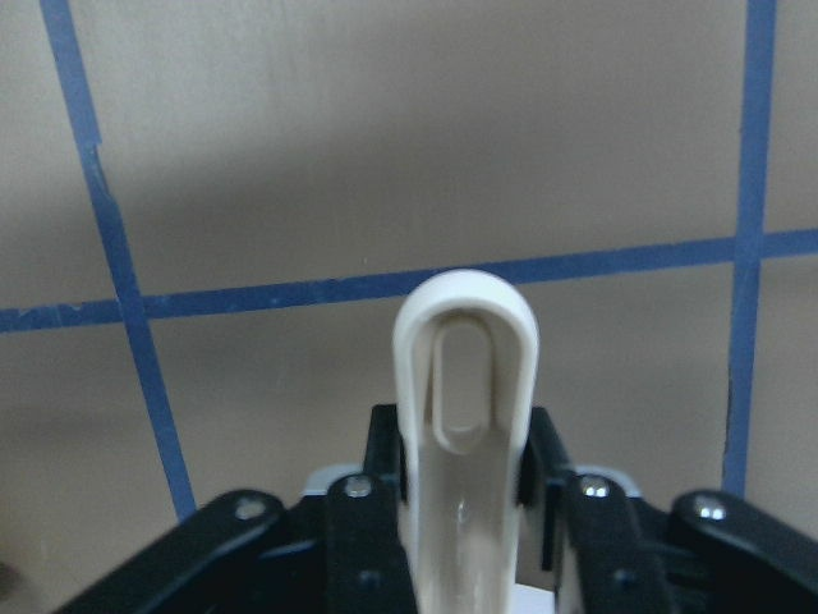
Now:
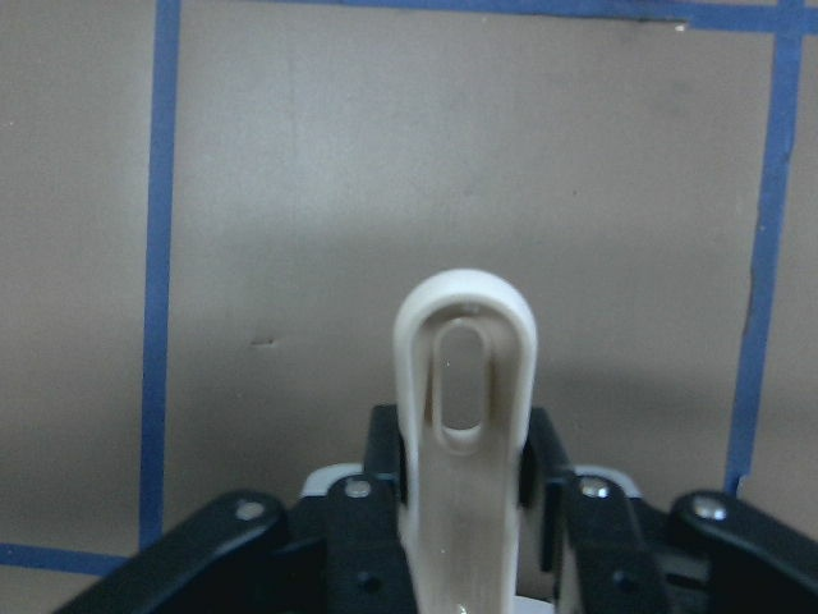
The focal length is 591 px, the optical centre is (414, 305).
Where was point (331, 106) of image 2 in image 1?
out of view
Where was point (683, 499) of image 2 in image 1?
on the gripper
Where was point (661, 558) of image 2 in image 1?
on the gripper
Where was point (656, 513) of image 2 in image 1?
on the gripper
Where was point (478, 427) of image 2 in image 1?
moved
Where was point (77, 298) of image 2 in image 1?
out of view
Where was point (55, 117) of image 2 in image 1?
out of view
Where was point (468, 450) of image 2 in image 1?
moved
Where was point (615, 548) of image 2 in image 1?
on the gripper
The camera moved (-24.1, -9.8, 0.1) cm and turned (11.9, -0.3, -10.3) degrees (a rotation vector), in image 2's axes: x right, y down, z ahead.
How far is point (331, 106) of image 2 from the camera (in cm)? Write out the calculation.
In image 1: out of view, so can't triangulate
Depth: about 24.3 cm
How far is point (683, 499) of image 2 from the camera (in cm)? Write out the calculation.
In image 1: it moves with the camera, so can't triangulate
Depth: about 10.7 cm
